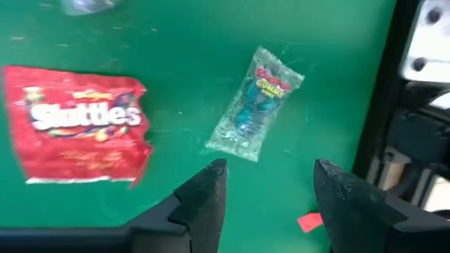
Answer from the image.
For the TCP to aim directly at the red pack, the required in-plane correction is 11.2 cm to the left and 0.7 cm up.
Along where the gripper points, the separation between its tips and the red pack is 4.8 cm.
